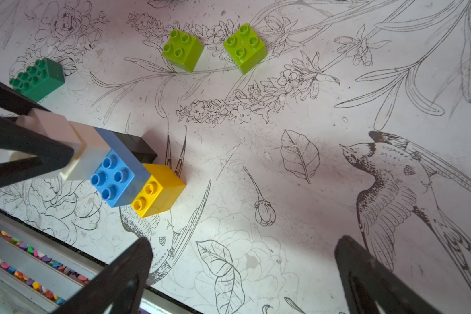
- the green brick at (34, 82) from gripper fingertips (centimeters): 33.9
